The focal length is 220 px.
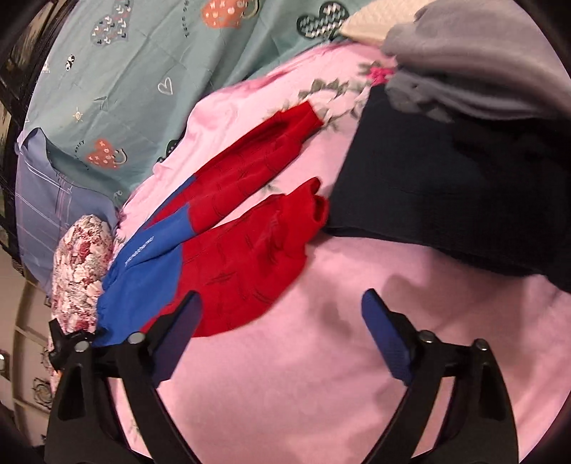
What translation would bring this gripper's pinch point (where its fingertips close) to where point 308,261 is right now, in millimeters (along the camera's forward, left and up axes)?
(58, -21, 12)

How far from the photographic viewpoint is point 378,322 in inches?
3.45

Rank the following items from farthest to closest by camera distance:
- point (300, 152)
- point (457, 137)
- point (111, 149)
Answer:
point (111, 149) > point (300, 152) > point (457, 137)

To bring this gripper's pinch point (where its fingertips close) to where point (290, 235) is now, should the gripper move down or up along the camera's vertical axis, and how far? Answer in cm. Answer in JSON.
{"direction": "up", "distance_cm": 3.4}

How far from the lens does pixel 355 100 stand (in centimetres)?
25.8

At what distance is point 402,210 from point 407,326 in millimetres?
80

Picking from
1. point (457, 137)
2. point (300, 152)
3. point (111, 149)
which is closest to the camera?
point (457, 137)

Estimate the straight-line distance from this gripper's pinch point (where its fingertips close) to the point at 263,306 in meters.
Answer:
0.068

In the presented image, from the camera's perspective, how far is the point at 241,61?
1.340 feet

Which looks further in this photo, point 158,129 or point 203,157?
point 158,129

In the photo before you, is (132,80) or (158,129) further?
(158,129)

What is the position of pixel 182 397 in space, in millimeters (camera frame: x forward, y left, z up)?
(182, 117, -192)

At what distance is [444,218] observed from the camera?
0.107 meters

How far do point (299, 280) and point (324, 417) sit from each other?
11.6cm

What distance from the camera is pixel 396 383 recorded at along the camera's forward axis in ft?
0.324

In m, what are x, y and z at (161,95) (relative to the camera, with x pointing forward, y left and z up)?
(0.427, 0.317, 0.361)

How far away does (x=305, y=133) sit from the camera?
256 mm

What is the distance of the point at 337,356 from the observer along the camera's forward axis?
13.4 centimetres

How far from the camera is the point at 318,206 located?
16.3 cm

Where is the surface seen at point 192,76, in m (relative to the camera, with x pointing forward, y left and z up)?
(0.404, 0.222, 0.383)

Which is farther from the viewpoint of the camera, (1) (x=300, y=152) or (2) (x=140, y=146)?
(2) (x=140, y=146)

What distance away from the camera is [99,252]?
22.26 inches

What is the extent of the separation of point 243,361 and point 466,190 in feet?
0.726

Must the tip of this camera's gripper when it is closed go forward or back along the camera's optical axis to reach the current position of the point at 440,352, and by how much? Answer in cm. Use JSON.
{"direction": "back", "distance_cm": 7.4}

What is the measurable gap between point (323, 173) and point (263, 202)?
0.072 m

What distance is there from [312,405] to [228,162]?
0.337m

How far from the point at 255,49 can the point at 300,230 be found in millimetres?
496
